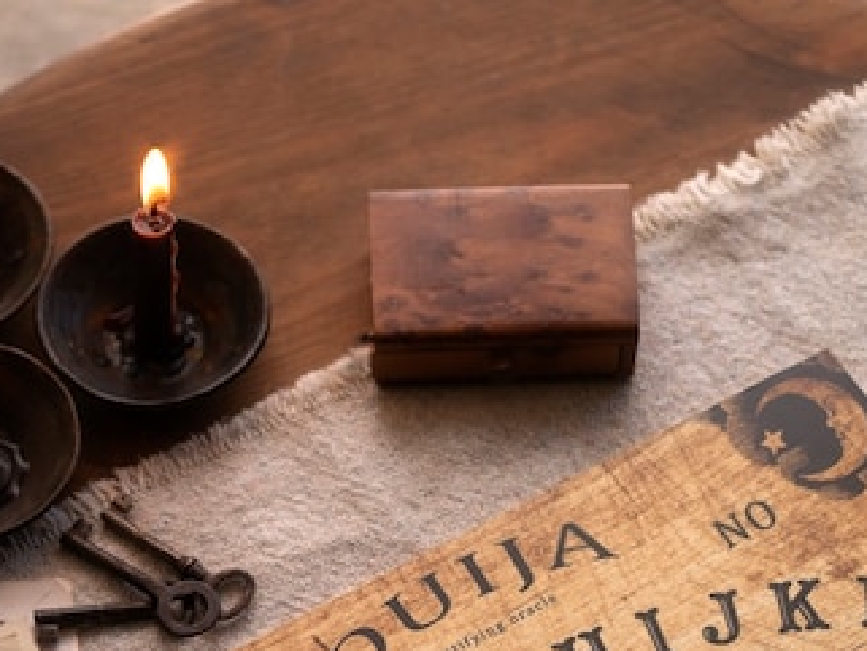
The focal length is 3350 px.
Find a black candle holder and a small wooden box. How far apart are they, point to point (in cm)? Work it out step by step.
Black candle holder: pixel (109, 317), depth ~ 140.9 cm
Small wooden box: pixel (503, 282), depth ~ 137.9 cm
Offset in the image plane ~ 16.4 cm
Depth offset = 140.9 - 137.9 = 3.0 cm
Total distance = sqrt(offset in the image plane**2 + depth offset**2) = sqrt(16.4**2 + 3.0**2) = 16.7 cm
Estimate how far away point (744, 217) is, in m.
1.431
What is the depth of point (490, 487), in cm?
138.1
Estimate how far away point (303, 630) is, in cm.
134.4
